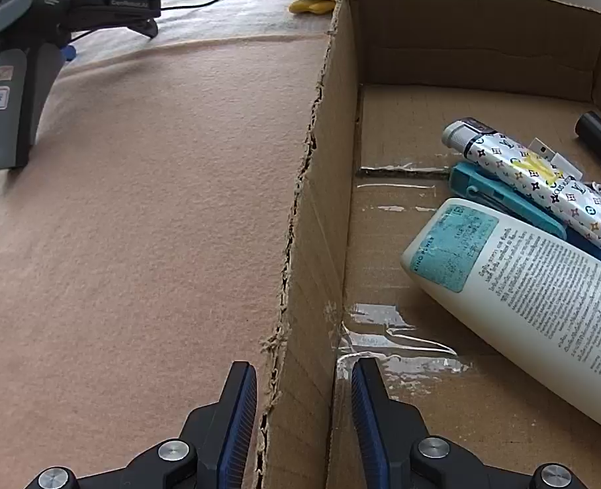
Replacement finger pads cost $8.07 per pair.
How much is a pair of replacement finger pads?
A pair costs $8.07.
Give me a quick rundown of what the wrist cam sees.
The gripper's two dark fingers straddle the wall of an open cardboard box on a pinkish-tan surface. Inside the box are a white bottle with printed text, a patterned lighter-like item, a teal plastic piece and a few other small things. Part of some dark equipment shows at the top left.
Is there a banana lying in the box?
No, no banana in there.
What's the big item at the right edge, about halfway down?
A white bottle with printed text.
Which is nearer in depth, the patterned lighter at x=533, y=177 or the point at x=36, y=46?
patterned lighter
Give an estimate of the distance between the patterned lighter at x=533, y=177 and the white lotion bottle at x=572, y=330. Use mm. Number only.
62
